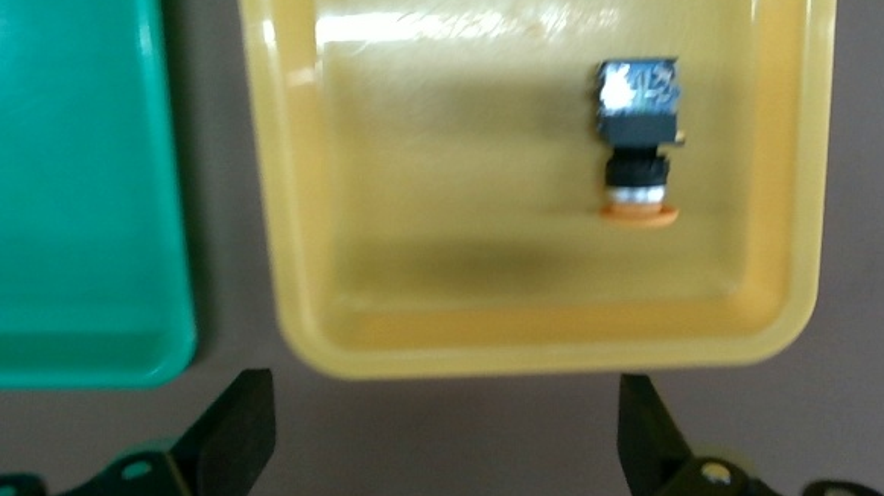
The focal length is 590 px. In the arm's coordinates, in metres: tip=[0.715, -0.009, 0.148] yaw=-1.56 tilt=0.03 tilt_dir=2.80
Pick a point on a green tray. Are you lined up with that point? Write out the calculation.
Green tray: pixel (96, 305)
Going straight down, the gripper lands at: (470, 246)
Offset right in the picture: about -0.204 m
Offset up in the picture: about -0.031 m
Picture right, in the arm's axes = (cos(yaw), sin(yaw)) = (cos(-1.56), sin(-1.56)) = (0.011, -1.000)
Picture up, in the arm's axes = (-sin(yaw), cos(yaw)) = (1.000, 0.011)
Move = offset right * picture right + offset up * picture up = -0.204 * (0.011, -1.000) + (-0.031) * (1.000, 0.011) = (-0.033, 0.204) m
Goal = tip + move = (0.715, -0.009) + (-0.033, 0.204) = (0.682, 0.195) m
Length of the move = sqrt((-0.033)^2 + 0.204^2) = 0.207 m
Lined up (within 0.02 m)? 0.207 >= 0.02, so no
